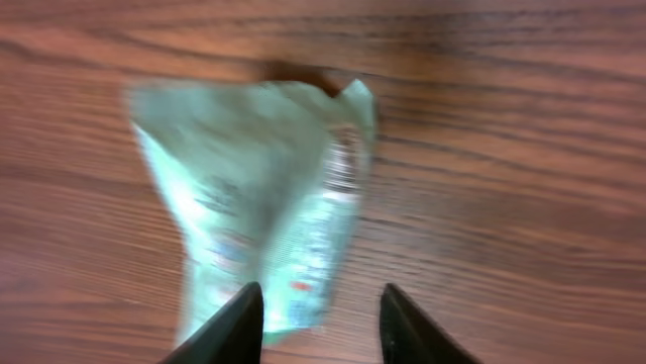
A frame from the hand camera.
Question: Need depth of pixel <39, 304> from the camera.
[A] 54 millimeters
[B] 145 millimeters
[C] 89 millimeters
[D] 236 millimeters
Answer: D

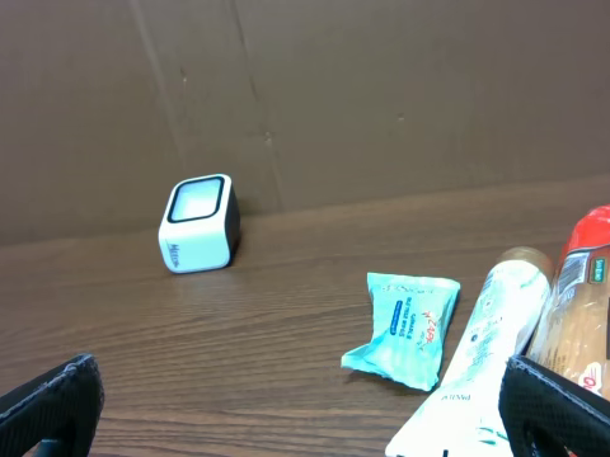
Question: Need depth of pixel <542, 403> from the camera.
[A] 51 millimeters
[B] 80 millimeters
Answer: B

